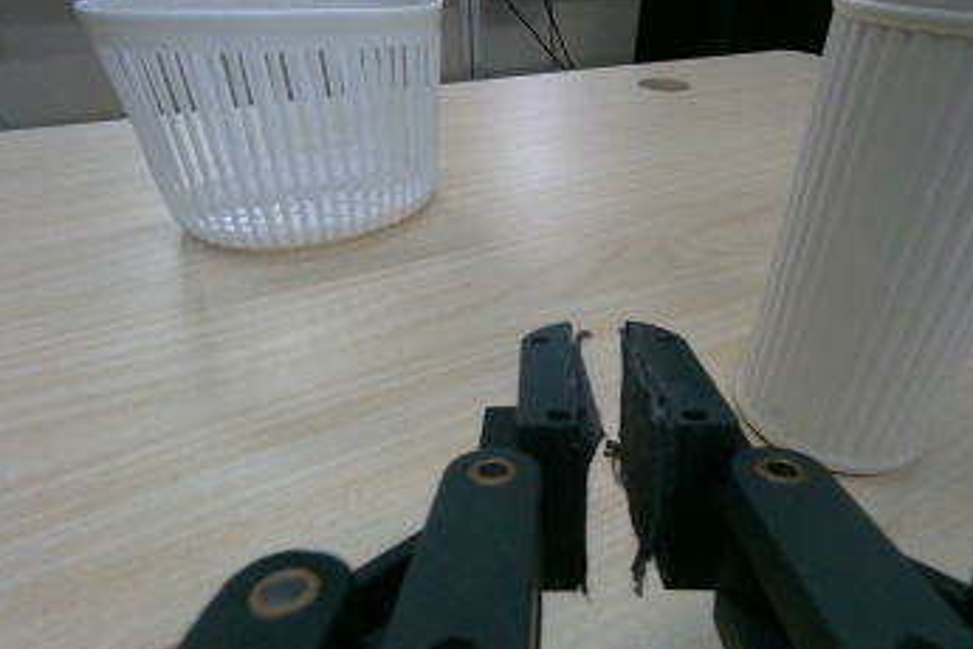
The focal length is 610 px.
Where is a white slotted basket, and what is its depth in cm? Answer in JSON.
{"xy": [269, 114], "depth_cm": 24.0}
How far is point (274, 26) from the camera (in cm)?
21.8
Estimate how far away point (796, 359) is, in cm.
17.3
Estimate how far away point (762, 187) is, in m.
0.389
